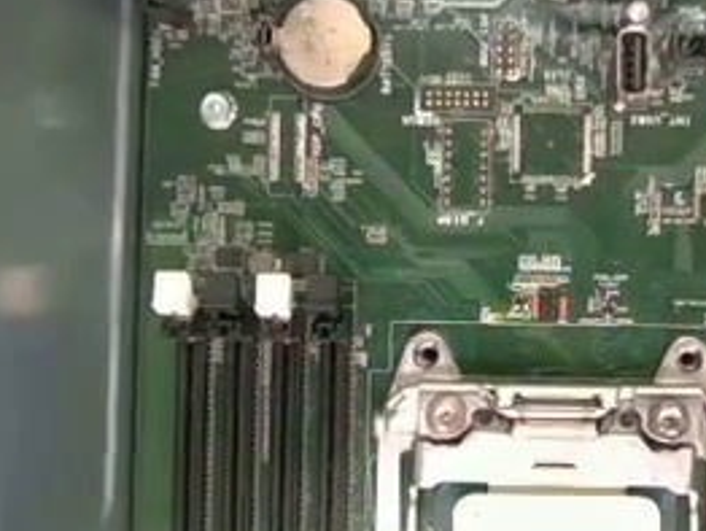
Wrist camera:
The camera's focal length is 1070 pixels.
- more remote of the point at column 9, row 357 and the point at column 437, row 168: the point at column 437, row 168
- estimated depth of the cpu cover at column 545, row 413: 21.9cm
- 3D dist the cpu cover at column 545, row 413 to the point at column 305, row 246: 6.2cm
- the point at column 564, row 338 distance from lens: 22.4cm
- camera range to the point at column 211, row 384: 23.5cm
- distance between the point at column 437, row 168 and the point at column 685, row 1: 6.5cm
